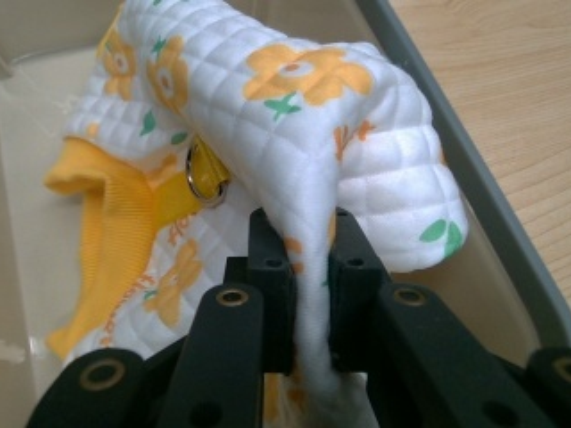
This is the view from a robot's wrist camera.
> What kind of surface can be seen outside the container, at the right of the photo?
A light wood-grain surface
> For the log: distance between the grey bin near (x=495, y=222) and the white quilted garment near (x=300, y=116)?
About 3.3 inches
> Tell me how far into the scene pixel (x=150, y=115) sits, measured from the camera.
About 6.6 inches
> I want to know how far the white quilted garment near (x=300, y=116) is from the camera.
About 3.6 inches
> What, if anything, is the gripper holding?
It is pinching a fold of white quilted fabric with a flower print.
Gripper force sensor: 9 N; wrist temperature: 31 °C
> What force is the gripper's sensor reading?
9 N
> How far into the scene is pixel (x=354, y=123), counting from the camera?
About 3.9 inches
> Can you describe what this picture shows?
A black gripper pinches a white quilted fabric item with orange flowers and yellow trim, in a pale bin with a grey rim.
